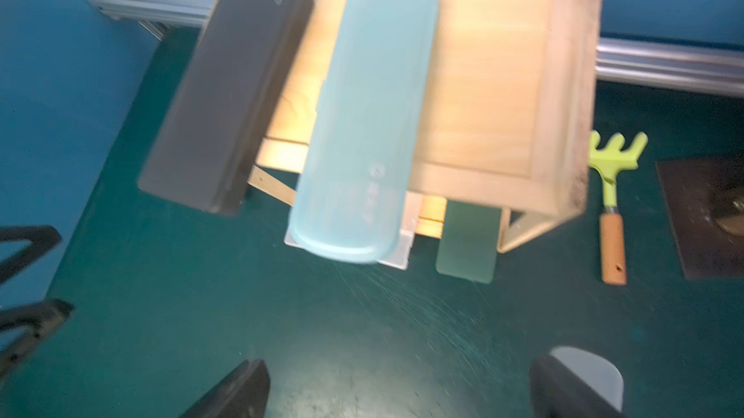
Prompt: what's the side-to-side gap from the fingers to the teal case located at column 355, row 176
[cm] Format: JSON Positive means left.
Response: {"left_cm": 2.7}

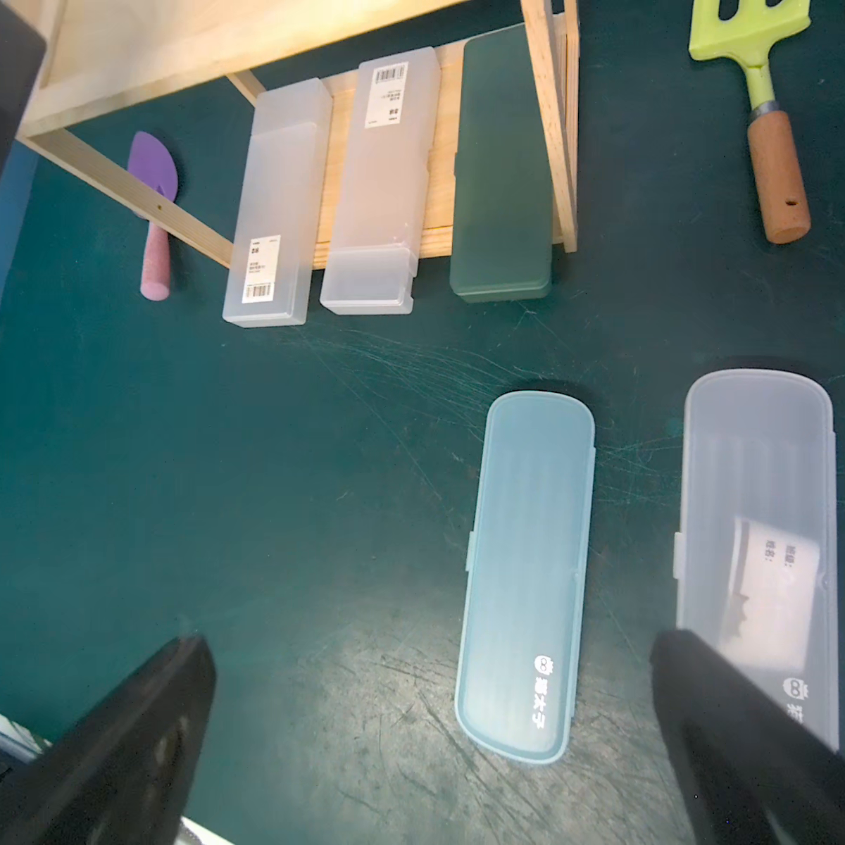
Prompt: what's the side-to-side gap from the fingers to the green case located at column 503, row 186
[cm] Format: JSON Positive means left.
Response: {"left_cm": -5.6}

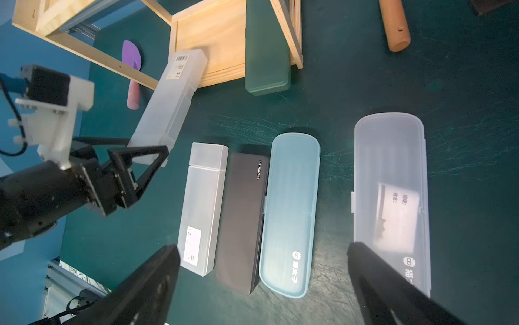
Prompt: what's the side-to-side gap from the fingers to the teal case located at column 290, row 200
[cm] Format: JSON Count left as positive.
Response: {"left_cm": -4.6}

